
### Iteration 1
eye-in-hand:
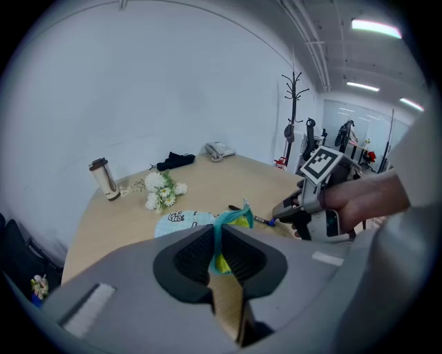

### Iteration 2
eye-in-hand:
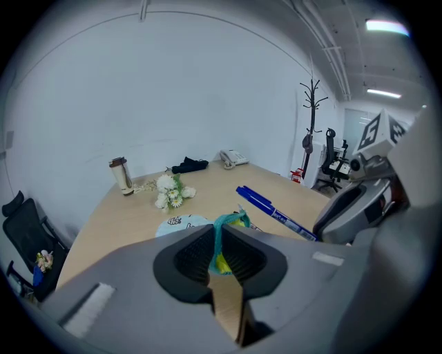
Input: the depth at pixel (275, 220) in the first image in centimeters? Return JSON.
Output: {"result_cm": 25.7}
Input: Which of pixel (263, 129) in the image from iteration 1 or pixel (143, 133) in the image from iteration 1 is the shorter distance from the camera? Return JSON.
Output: {"result": "pixel (143, 133) in the image from iteration 1"}
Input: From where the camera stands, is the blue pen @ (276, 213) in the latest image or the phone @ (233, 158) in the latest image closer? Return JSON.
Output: {"result": "blue pen"}
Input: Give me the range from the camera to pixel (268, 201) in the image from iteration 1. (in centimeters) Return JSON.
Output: {"result_cm": 32.7}
